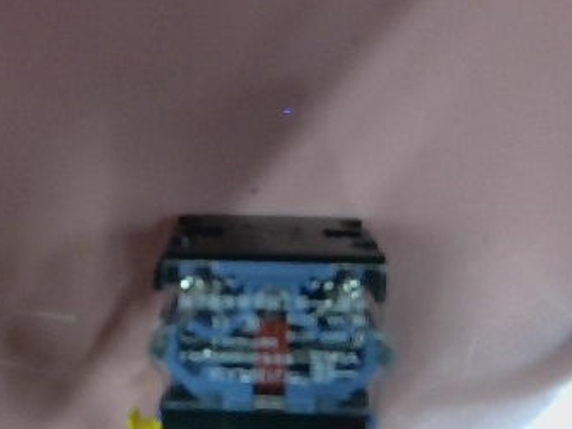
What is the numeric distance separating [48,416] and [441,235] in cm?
8.2

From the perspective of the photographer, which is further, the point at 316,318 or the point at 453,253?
the point at 453,253

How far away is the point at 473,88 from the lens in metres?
0.139

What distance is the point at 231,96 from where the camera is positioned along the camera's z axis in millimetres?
137

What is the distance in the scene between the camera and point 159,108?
0.136 meters

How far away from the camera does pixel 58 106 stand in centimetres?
13.5

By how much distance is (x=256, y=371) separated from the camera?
0.386 feet

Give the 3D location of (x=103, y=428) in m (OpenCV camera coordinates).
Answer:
(-0.036, 0.042, 0.151)

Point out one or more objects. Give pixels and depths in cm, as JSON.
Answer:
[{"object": "button", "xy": [270, 358], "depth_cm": 11.7}]

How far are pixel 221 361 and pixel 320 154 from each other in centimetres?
4.2

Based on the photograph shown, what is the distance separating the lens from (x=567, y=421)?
15.5cm

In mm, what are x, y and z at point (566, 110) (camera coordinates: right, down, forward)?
(47, -17, 141)

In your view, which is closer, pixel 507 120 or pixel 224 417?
pixel 224 417

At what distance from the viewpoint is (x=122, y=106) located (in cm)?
13.6

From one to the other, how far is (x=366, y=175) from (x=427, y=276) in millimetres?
22

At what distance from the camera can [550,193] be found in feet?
0.473
